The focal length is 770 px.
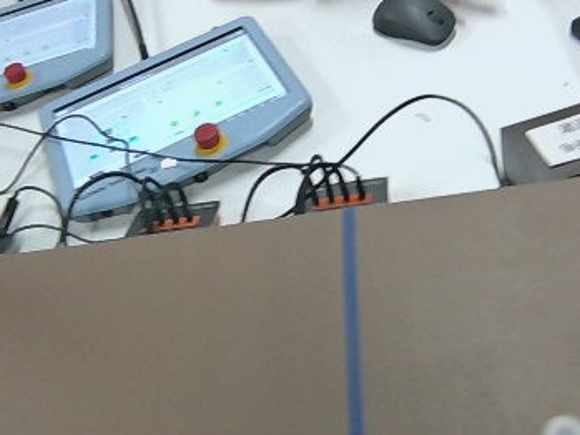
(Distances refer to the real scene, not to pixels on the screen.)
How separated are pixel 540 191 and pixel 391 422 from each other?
216mm

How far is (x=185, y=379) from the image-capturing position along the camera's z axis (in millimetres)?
557

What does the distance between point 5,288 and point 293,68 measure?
1.446 ft

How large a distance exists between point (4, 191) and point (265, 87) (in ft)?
1.091

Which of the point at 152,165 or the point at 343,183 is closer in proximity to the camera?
the point at 343,183

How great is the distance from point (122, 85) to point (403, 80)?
0.341 m

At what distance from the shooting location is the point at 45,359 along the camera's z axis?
59.6 cm

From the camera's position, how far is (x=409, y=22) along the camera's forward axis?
901 millimetres

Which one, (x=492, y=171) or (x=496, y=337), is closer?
(x=496, y=337)

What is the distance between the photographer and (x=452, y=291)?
55.2cm

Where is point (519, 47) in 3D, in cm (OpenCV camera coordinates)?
(26.0, -19.3, 86.2)

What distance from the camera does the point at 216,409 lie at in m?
0.536

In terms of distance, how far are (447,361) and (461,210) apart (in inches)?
5.16

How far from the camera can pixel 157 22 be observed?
1067mm

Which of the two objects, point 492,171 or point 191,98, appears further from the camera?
point 191,98

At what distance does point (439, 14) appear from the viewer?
0.897m

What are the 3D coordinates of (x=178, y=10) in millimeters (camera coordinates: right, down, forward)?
(-158, -294, 1074)

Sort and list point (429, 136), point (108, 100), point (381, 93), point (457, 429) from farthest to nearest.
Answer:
1. point (108, 100)
2. point (381, 93)
3. point (429, 136)
4. point (457, 429)

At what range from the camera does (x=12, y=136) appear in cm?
97.1

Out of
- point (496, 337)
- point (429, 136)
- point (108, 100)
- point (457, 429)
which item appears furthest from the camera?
point (108, 100)

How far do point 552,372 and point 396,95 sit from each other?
0.431 metres

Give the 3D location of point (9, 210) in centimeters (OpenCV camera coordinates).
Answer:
(-29.6, -0.8, 81.0)

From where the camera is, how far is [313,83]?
90.1 centimetres
